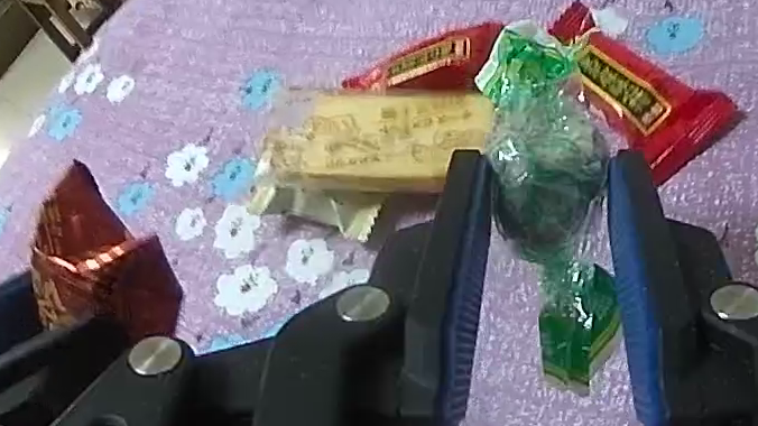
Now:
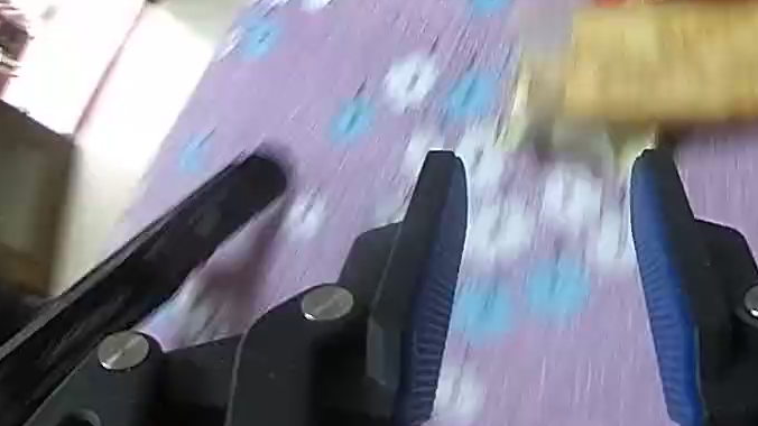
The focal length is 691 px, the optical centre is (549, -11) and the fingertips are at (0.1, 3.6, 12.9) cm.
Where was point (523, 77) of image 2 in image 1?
[267, 155]
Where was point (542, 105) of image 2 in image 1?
[283, 179]
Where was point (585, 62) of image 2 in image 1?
[319, 142]
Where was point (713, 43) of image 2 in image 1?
[429, 128]
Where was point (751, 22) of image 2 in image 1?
[463, 112]
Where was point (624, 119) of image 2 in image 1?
[352, 190]
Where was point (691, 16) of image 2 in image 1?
[412, 106]
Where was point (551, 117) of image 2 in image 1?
[292, 189]
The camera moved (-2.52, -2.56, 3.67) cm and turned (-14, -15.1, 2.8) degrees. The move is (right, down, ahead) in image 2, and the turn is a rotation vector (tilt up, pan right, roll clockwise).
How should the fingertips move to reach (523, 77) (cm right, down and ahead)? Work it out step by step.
In image 1: (267, 155)
Lens distortion: too large to triangulate
Depth by eye: about 20.3 cm
Right of the camera = (x - centre x) * depth / focal length = (523 - 549) * 20.3 / 691 = -0.8 cm
Down from the camera = (y - centre y) * depth / focal length = (77 - (-11)) * 20.3 / 691 = 2.6 cm
Offset = (right, down, depth) - fingertips = (-0.8, 2.6, 20.3) - (0.1, 3.6, 12.9) = (-0.9, -1.0, 7.4) cm
Between the fingers? no
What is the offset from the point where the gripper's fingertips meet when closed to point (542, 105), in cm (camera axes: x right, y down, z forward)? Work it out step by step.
In image 1: (283, 179)
Lens distortion: too large to triangulate
Depth by eye: about 19.7 cm
Right of the camera = (x - centre x) * depth / focal length = (542 - 549) * 19.7 / 691 = -0.2 cm
Down from the camera = (y - centre y) * depth / focal length = (105 - (-11)) * 19.7 / 691 = 3.3 cm
Offset = (right, down, depth) - fingertips = (-0.2, 3.3, 19.7) - (0.1, 3.6, 12.9) = (-0.3, -0.3, 6.8) cm
Between the fingers? no
